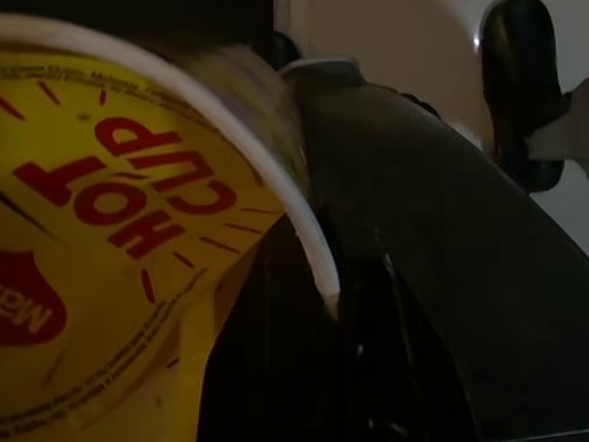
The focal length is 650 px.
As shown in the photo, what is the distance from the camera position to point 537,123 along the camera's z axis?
56.3 cm

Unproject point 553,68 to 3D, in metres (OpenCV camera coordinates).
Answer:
(0.237, -0.141, 0.586)

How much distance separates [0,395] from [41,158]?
0.151 ft

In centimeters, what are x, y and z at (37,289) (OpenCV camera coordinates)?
(-5.1, 1.3, 12.7)

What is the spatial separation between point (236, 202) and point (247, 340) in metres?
0.06

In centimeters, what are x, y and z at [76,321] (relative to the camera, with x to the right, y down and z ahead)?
(-4.5, 2.0, 13.3)

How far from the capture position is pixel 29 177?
11.3cm

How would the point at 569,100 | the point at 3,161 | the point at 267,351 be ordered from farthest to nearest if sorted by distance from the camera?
the point at 569,100
the point at 3,161
the point at 267,351

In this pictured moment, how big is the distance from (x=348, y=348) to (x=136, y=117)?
54mm

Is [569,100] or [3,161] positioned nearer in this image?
[3,161]

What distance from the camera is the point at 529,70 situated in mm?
581

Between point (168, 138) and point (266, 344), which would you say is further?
point (168, 138)

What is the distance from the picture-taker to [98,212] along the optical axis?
12.6 centimetres

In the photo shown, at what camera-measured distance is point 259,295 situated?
80 millimetres

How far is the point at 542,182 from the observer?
61.0 cm

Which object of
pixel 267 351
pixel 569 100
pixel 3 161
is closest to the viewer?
pixel 267 351

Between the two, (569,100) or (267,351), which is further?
(569,100)

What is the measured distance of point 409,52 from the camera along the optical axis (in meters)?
0.61

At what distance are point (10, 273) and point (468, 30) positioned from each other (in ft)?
1.84

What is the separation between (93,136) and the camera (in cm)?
10.8

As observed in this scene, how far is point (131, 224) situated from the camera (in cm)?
13.1

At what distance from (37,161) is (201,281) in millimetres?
45

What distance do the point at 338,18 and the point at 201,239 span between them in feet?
1.61
